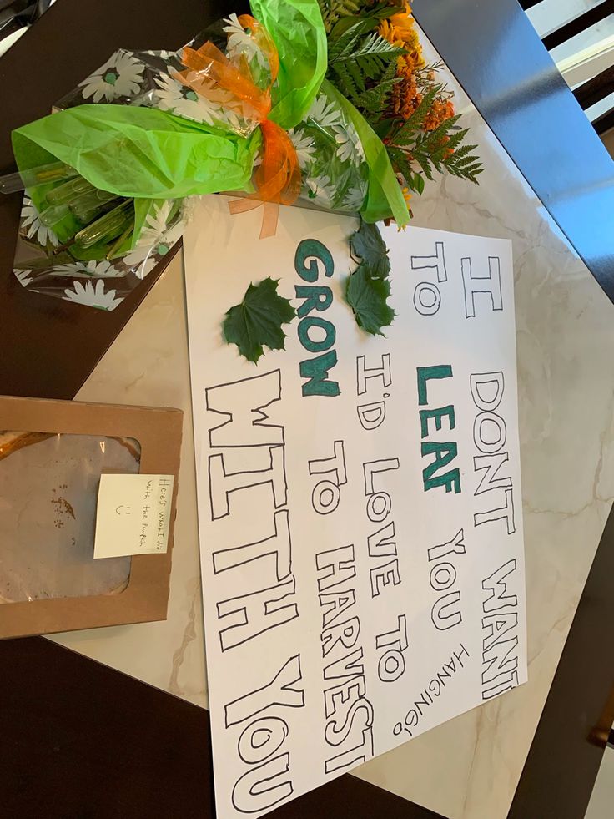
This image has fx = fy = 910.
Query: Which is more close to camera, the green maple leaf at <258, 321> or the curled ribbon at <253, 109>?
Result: The curled ribbon
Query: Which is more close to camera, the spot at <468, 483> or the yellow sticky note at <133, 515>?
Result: The yellow sticky note at <133, 515>
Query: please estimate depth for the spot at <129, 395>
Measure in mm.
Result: 902 millimeters
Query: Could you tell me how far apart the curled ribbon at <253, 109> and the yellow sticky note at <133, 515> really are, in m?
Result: 0.392 meters
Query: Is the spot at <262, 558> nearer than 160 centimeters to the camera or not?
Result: Yes
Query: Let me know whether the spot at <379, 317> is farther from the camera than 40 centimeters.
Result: Yes
